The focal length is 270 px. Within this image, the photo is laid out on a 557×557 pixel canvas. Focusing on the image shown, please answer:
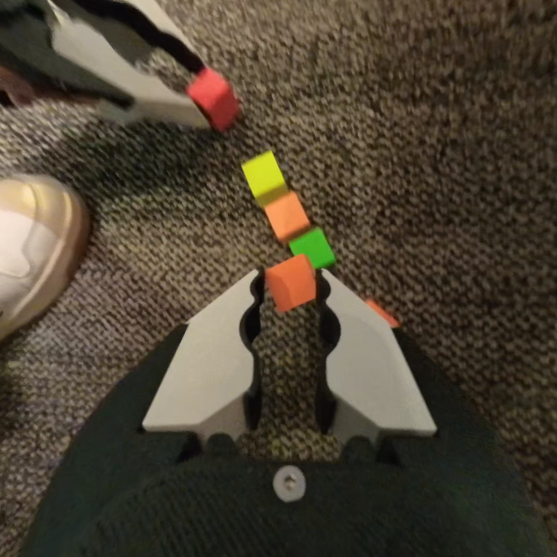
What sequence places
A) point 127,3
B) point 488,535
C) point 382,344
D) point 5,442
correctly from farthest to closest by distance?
point 5,442 > point 127,3 > point 382,344 > point 488,535

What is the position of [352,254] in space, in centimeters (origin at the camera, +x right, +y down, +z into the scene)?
(5.9, -1.8, 21.4)

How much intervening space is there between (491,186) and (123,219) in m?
0.30

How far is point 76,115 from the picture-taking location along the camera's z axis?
283mm

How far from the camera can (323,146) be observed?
0.23 m

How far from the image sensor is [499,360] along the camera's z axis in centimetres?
18.2

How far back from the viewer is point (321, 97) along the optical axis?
233 mm

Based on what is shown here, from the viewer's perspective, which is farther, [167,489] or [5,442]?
[5,442]

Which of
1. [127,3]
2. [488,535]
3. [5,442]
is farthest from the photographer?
[5,442]

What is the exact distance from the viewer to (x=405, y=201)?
20.9 cm

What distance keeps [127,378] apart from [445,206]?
225 mm

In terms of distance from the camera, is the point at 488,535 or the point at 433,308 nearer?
the point at 488,535

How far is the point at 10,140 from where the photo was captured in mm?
297

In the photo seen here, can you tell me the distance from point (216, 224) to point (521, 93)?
251mm

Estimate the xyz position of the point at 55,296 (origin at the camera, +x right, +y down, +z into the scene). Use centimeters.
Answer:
(-20.2, 1.8, 25.9)

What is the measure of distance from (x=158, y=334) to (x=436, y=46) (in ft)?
1.06

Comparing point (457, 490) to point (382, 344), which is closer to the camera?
point (457, 490)

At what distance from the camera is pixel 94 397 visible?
246mm

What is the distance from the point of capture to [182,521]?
0.04 metres

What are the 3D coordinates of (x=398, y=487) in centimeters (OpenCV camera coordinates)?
(2.2, 3.8, 4.6)

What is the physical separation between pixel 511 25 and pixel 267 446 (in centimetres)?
36.9

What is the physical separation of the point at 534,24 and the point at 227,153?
9.78 inches

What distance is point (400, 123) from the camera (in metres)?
0.22
